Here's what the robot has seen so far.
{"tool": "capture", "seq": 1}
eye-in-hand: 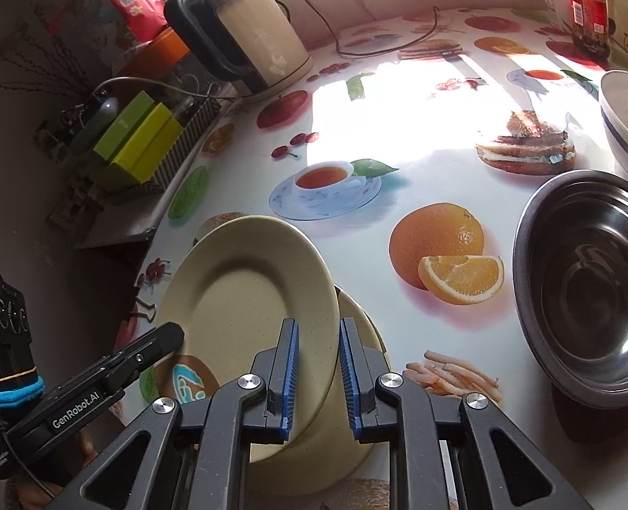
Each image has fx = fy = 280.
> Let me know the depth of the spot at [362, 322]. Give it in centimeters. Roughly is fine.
Estimated at 15cm.
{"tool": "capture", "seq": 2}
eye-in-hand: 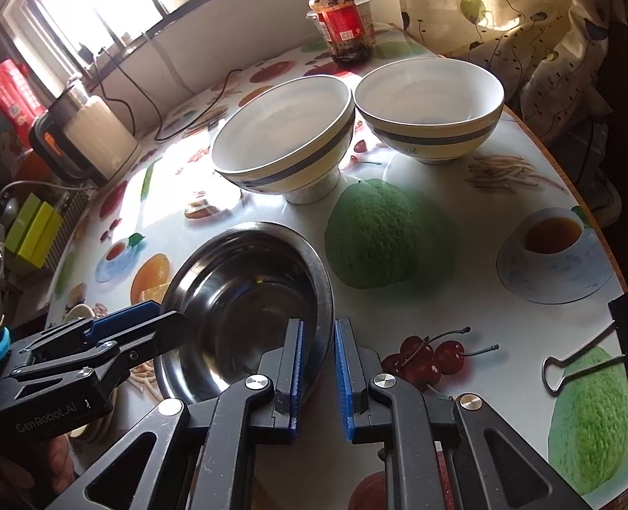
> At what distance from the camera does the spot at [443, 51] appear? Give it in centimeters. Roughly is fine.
Its depth is about 38cm.
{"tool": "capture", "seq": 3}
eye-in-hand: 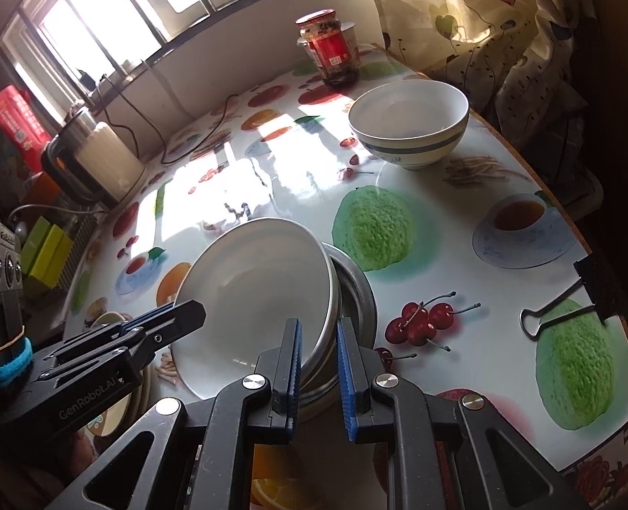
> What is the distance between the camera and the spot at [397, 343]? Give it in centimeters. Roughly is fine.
The depth is 18cm.
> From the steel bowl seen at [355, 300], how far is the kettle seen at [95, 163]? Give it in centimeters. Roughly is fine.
Best guess: 59cm.
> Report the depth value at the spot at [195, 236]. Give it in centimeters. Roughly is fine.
About 33cm.
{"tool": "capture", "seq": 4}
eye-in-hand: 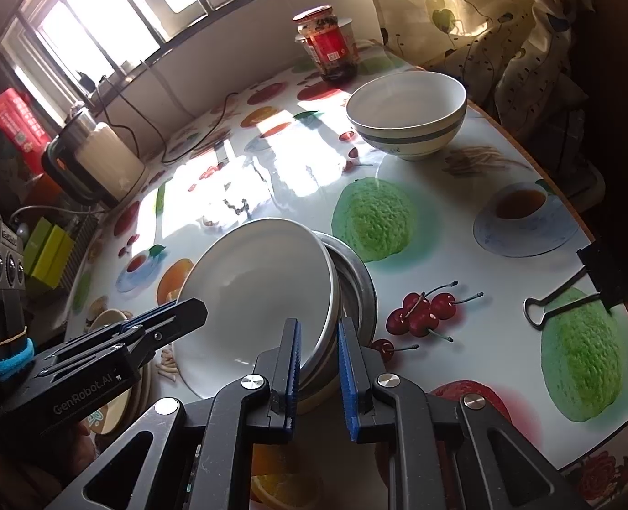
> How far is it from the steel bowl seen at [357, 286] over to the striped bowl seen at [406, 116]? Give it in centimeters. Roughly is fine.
Estimated: 19cm.
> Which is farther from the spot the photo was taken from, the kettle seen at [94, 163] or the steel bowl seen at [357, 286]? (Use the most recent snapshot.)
That's the kettle.
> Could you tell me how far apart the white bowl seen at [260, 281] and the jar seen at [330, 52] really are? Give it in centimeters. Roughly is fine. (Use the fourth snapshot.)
Close to 39cm.
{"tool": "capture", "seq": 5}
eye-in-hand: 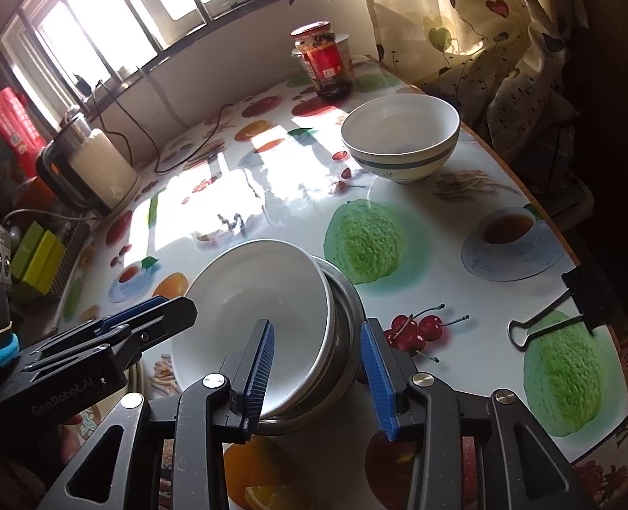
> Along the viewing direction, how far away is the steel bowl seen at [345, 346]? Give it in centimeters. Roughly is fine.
Looks like 15cm.
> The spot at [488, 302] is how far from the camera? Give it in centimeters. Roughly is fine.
It's roughly 17cm from the lens.
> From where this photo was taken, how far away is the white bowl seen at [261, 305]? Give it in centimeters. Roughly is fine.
Roughly 18cm.
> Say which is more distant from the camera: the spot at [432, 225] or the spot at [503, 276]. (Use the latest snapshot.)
The spot at [432, 225] is farther.
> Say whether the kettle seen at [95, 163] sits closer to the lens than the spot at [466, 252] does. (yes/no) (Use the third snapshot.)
no
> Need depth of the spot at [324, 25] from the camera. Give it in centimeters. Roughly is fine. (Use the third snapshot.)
The depth is 32cm.
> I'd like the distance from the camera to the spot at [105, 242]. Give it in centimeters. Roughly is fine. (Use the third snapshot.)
The spot at [105, 242] sits about 46cm away.
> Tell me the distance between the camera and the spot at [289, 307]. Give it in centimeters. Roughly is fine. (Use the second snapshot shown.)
That's 17cm.
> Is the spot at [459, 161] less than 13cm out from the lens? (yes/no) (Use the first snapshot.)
no
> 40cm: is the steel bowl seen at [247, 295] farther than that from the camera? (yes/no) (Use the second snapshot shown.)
no
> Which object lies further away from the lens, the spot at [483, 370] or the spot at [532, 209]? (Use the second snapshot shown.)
The spot at [532, 209].
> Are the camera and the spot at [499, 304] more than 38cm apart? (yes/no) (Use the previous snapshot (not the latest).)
no
